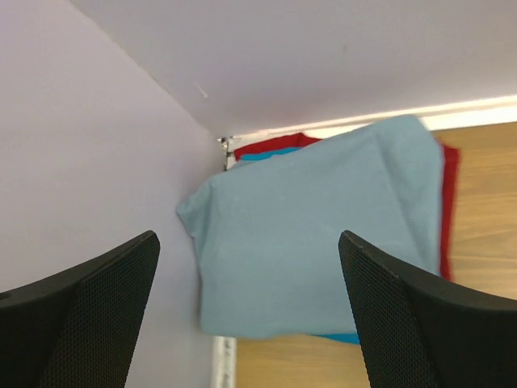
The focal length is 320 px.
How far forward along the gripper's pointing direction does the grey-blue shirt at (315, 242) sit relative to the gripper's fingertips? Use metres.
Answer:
It's 0.105 meters.
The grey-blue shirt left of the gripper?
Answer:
No
